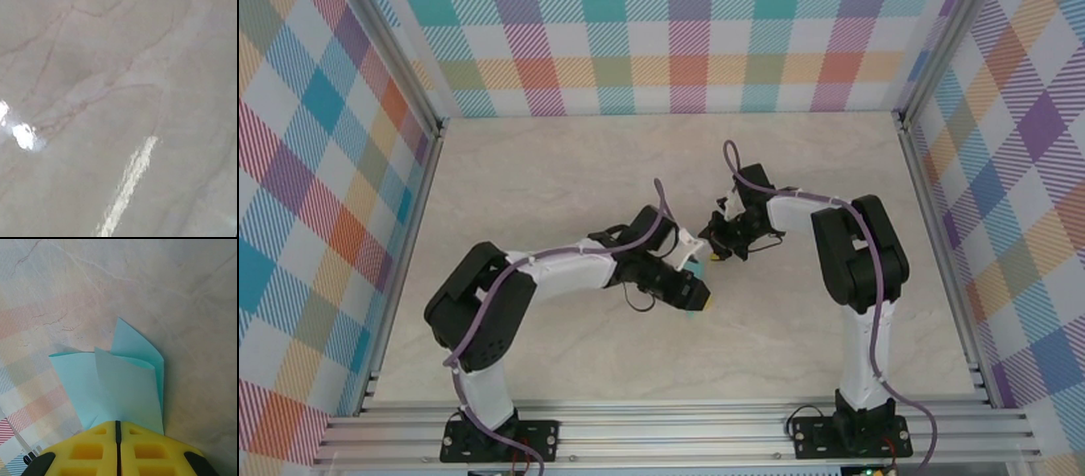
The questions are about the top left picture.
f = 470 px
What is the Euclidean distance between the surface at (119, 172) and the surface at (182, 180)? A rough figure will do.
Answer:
0.05 m
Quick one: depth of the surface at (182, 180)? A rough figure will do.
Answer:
0.23 m
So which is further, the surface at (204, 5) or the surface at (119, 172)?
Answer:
the surface at (204, 5)
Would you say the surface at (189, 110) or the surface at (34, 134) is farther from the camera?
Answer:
the surface at (189, 110)
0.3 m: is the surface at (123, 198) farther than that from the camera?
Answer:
no
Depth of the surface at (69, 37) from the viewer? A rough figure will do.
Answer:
0.18 m
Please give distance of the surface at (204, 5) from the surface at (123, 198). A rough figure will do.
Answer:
0.11 m
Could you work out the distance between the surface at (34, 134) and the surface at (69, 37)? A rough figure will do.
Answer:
0.04 m
